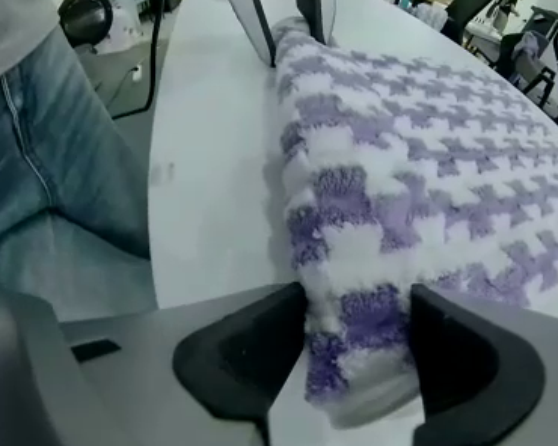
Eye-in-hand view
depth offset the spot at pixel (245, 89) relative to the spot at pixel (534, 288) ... 11.4 centimeters.
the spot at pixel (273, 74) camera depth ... 22.8 centimeters.
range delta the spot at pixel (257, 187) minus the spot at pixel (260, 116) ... -3.4 centimeters.
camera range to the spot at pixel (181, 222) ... 14.9 centimeters.
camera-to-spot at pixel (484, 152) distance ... 15.3 centimeters.
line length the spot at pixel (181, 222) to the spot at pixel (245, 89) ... 14.9 centimeters.
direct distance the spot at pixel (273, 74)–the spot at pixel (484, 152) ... 24.4 centimeters.
